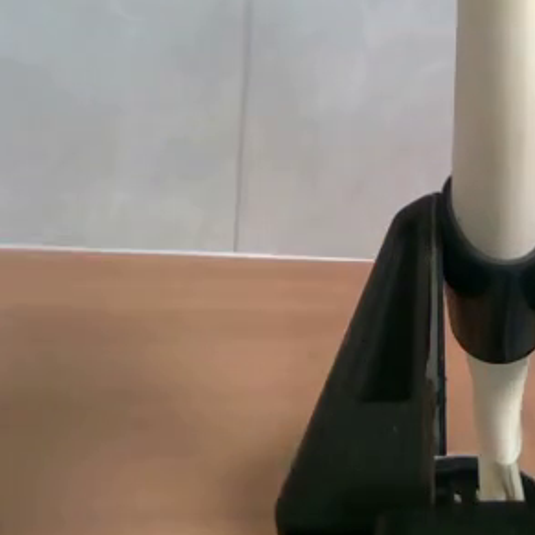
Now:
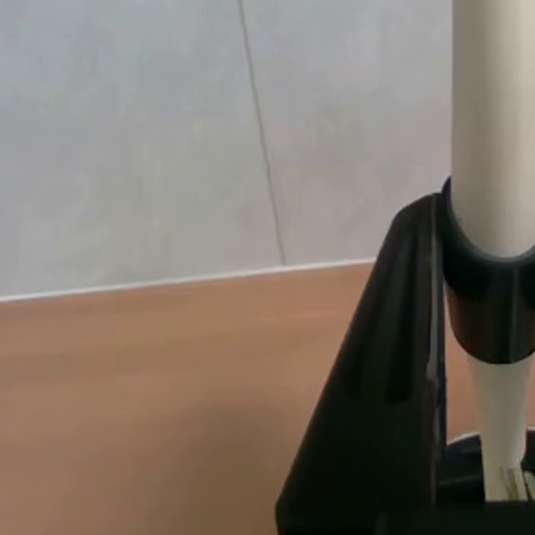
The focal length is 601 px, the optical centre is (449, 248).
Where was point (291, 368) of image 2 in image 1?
[242, 355]
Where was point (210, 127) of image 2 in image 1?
[194, 116]
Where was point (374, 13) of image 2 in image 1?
[371, 46]
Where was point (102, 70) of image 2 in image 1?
[100, 46]
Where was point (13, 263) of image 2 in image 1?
out of view
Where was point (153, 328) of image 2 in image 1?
[107, 297]
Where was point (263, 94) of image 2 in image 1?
[253, 96]
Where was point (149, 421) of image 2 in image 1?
[107, 392]
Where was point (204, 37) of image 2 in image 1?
[210, 36]
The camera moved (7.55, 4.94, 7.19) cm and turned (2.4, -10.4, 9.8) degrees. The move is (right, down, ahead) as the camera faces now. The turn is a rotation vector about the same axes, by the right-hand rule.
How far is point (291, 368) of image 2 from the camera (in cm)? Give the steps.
Match in image 1: (242, 355)
Lens distortion: small
Without the rotation = (242, 355) rotated by (-2.4, 10.4, -9.8) degrees = (379, 400)
Shift in x = 379 − 291 = 88 px
Pixels from centre = 379 − 449 = -70 px
Depth = (focal length × move right − pixels from centre × move ahead) / shift = (601 × 7.55 − (-70) × 7.19) / 88 = (4537.55 − (-503.3)) / 88 = 5040.85 / 88 = 57.3 cm
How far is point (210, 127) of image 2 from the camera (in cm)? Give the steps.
Match in image 1: (194, 116)
Lens distortion: small
Without the rotation = (194, 116) rotated by (-2.4, 10.4, -9.8) degrees = (301, 182)
Shift in x = 301 − 210 = 91 px
Pixels from centre = 301 − 449 = -148 px
Depth = (focal length × move right − pixels from centre × move ahead) / shift = (601 × 7.55 − (-148) × 7.19) / 91 = (4537.55 − (-1064.12)) / 91 = 5601.67 / 91 = 61.6 cm
